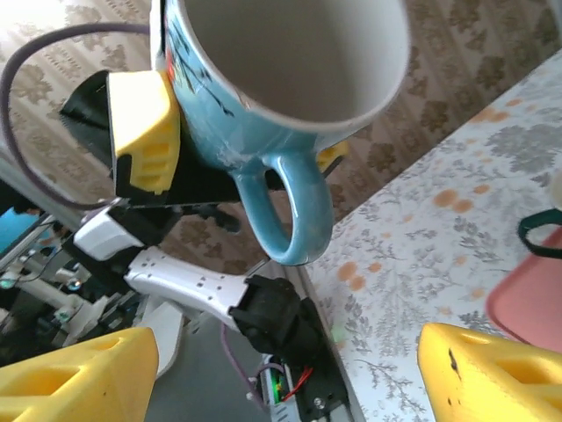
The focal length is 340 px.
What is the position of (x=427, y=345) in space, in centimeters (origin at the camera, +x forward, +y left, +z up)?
(8.9, -3.8, -3.5)

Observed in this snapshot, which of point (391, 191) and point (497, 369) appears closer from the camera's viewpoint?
point (497, 369)

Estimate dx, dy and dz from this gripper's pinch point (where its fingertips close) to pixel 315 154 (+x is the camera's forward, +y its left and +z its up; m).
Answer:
(0.031, -0.010, 0.056)

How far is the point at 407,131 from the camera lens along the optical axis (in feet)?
2.420

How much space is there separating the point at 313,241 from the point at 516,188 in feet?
1.584

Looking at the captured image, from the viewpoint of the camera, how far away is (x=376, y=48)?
0.405 feet

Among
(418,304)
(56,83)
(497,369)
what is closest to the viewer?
(497,369)

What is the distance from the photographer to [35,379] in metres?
0.069

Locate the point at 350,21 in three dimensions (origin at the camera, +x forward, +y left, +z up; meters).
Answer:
(0.127, -0.025, 0.070)

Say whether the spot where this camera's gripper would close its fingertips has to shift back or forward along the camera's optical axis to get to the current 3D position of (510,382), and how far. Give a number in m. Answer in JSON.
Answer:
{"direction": "back", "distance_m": 0.032}

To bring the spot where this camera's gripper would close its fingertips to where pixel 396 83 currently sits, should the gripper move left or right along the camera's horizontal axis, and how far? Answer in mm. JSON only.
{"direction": "right", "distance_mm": 37}

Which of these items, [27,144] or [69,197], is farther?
[69,197]

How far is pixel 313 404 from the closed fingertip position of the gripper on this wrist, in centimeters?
41.2

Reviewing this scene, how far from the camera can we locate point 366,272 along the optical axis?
55.7cm

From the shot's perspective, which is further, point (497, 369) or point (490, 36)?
point (490, 36)

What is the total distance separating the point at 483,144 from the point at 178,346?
0.719 m

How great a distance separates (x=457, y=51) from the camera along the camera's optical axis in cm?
68.4

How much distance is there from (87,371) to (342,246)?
0.604 meters

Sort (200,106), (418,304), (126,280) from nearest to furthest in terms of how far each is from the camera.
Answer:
(200,106), (418,304), (126,280)

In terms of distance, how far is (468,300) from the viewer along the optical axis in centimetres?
41.2

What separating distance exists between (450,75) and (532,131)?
0.230 m

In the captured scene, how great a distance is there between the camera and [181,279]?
0.477m

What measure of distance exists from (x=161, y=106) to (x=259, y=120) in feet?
0.180

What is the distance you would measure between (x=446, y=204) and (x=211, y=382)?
51.0 centimetres

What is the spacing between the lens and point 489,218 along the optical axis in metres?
0.476

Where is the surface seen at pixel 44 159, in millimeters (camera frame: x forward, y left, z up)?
(646, 456, 97)

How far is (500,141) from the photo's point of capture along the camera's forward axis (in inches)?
22.46
